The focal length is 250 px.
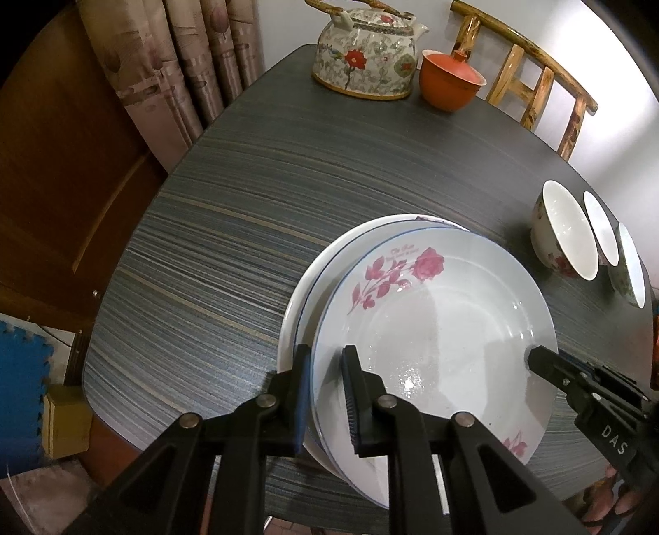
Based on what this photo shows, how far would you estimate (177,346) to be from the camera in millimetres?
155

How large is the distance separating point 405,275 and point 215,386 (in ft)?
0.475

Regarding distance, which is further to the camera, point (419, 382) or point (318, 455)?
point (419, 382)

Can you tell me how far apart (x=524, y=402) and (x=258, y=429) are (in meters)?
0.180

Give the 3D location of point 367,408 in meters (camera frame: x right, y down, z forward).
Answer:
(0.014, 0.041, 0.076)

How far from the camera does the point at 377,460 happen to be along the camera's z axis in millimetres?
113

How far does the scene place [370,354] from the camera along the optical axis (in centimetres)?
14.1

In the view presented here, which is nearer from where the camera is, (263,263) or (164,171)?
(263,263)

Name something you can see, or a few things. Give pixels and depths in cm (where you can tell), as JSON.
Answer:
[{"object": "dark striped wood-grain worktop", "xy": [230, 214], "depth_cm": 18.6}, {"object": "bamboo-wrapped handle", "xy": [323, 6]}, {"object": "lidded orange clay cup", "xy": [449, 82]}]

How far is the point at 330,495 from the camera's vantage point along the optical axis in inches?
5.25

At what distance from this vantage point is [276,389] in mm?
86

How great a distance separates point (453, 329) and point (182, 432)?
16.2 centimetres

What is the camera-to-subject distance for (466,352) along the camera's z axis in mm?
150

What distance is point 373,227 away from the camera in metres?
0.147

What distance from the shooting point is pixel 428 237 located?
14.4 cm

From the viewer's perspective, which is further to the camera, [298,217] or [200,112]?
[200,112]

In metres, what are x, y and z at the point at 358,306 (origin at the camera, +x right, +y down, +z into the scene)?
(0.018, 0.013, 0.137)

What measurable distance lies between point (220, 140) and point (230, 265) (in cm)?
14.0
